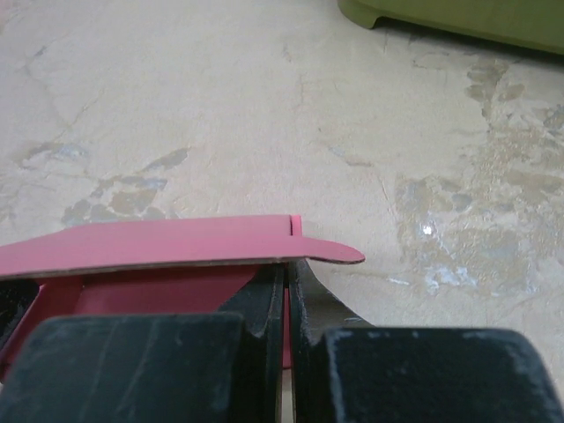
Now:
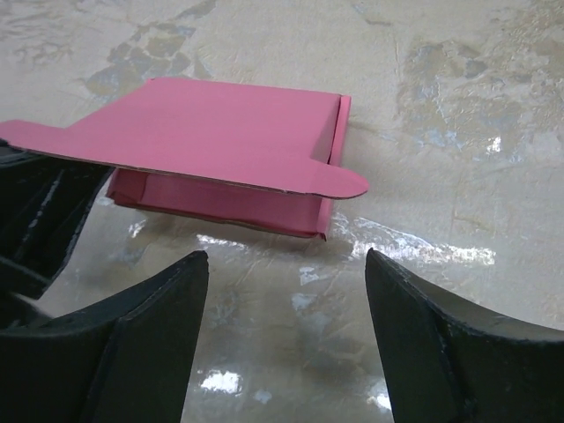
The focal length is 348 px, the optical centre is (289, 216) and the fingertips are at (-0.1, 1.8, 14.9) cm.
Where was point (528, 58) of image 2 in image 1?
[504, 188]
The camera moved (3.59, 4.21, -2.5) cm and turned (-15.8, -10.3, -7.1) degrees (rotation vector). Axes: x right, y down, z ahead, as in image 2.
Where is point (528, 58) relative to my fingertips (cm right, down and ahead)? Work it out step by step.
Match in image 1: (504, 188)
Lens distortion: small
Corrected for the turn = (504, 188) rotated by (15.8, 10.3, 7.1) degrees = (628, 112)
Parallax in x = 628 - 528 = 100 px
Pixels from centre = 628 - 289 = 339 px
Depth = (focal length * move right - pixels from centre * move ahead) / parallax = (348 * 3.59 - 339 * (-2.5)) / 100 = (1249.32 - (-847.5)) / 100 = 2096.82 / 100 = 21.0 cm
Right of the camera: about 14.7 cm
Down from the camera: about -9.7 cm
From the fingertips = (right, down, depth) - fingertips = (14.7, -9.7, 21.0) - (-0.1, 1.8, 14.9) = (14.8, -11.5, 6.1) cm
If I closed now, would that point be between the fingertips? no
